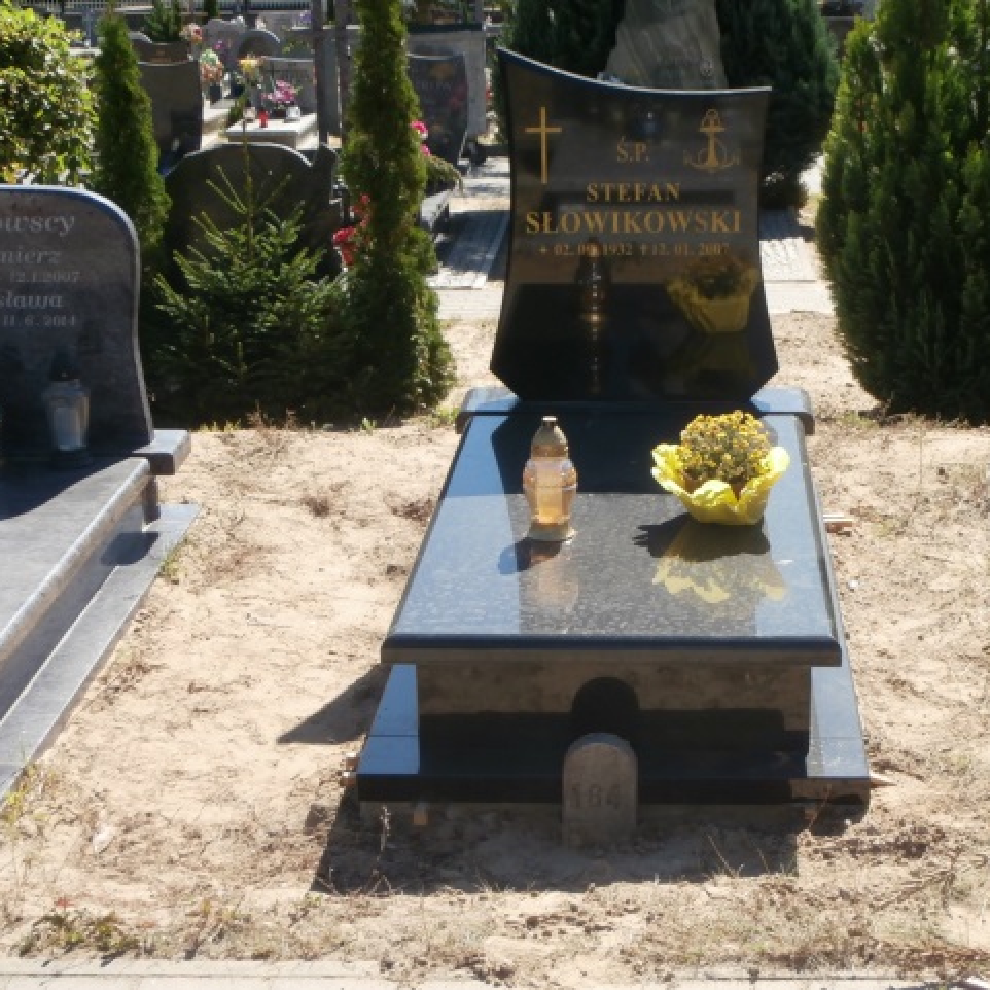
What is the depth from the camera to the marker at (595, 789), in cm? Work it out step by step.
Opposite edges: (599, 732), (599, 845)
Real span across the line of sight ≈ 19.4 cm
Apparent span = 845 − 732 = 113 px
Focal length ≈ 2170 px
Distance = focal length × real span / apparent span = 2170 × 19.4 / 113 = 372.5 cm
